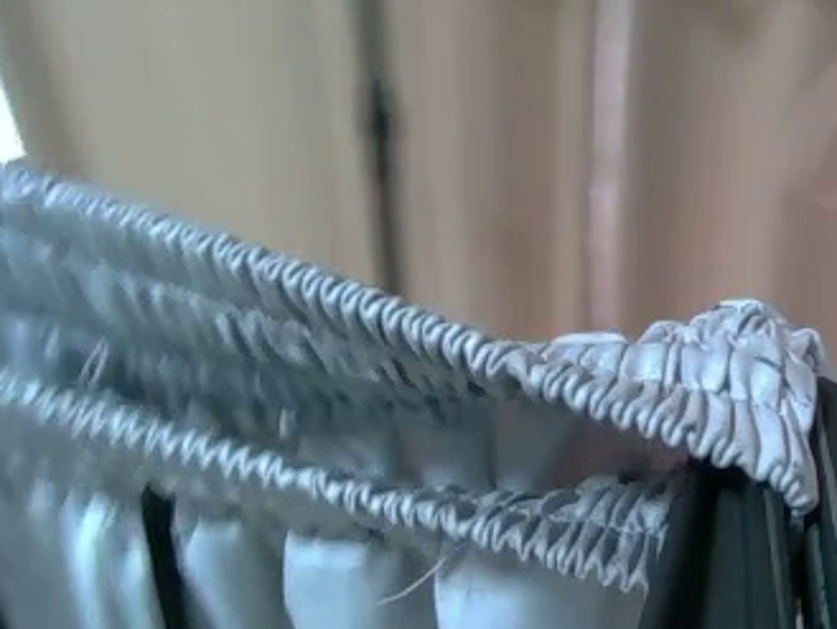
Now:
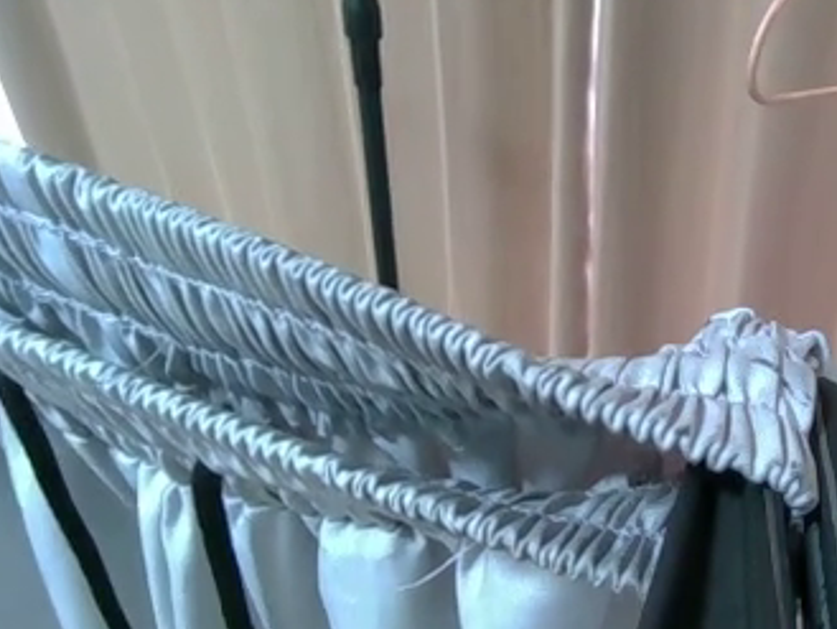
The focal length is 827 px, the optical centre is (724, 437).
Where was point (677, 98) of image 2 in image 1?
[687, 191]
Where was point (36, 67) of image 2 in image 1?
[56, 171]
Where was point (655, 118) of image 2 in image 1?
[665, 211]
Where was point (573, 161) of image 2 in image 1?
[583, 254]
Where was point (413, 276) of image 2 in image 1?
hidden
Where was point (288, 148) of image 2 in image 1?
[300, 245]
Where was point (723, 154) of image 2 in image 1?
[733, 244]
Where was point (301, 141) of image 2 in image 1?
[313, 237]
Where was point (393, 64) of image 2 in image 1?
[405, 163]
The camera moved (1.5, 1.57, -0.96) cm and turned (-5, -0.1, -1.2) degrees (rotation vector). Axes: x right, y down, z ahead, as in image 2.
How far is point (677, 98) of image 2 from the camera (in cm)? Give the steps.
In image 1: (687, 191)
Lens distortion: small
With the camera's turn undone = (687, 191) rotated by (5, 0.1, 1.2) degrees = (693, 109)
Disparity in x = 693 - 677 = 16 px
Pixels from centre = 693 - 724 = -31 px
Depth = (focal length · move right - pixels from centre · move ahead) / disparity = (827 · 1.5 - (-31) · (-0.96)) / 16 = (1240.5 - 29.76) / 16 = 1210.74 / 16 = 75.7 cm
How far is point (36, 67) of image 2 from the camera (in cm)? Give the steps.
In image 1: (56, 171)
Lens distortion: too large to triangulate
Estimated depth ≈ 113.0 cm
